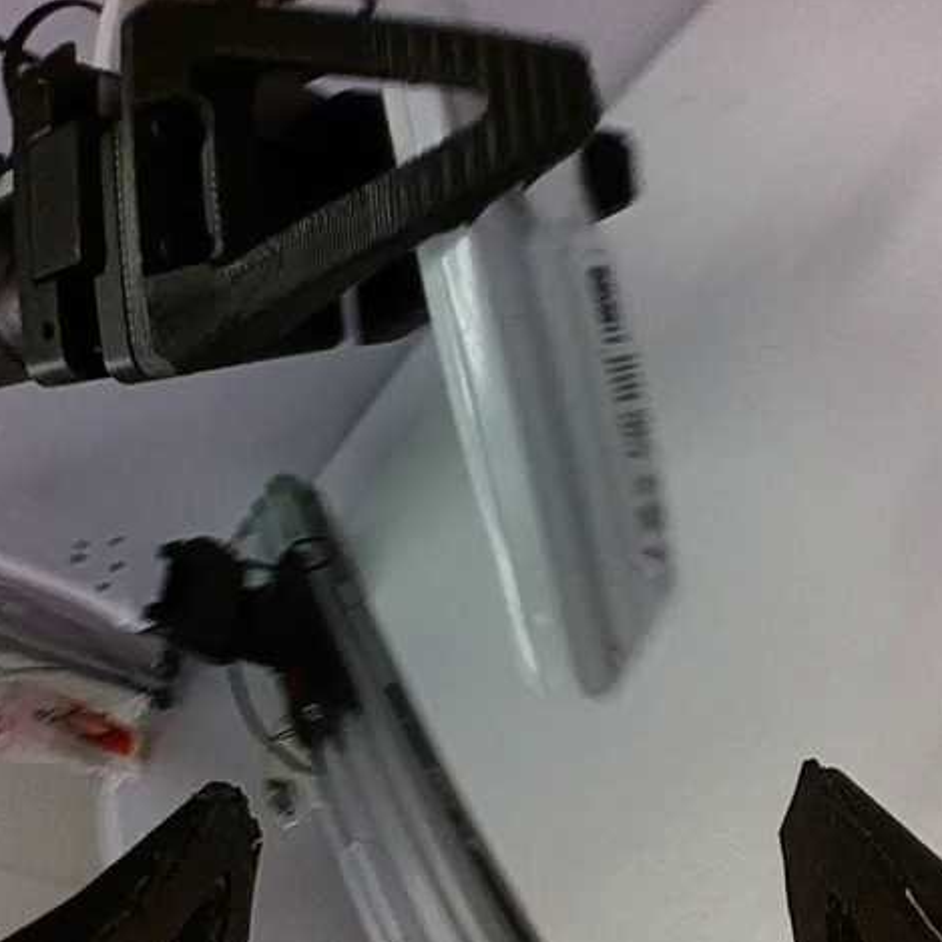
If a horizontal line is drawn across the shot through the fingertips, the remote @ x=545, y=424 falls above it.
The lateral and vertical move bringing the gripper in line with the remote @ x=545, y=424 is 5mm to the right and 44mm up.
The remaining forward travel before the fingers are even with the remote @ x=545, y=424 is 48mm.
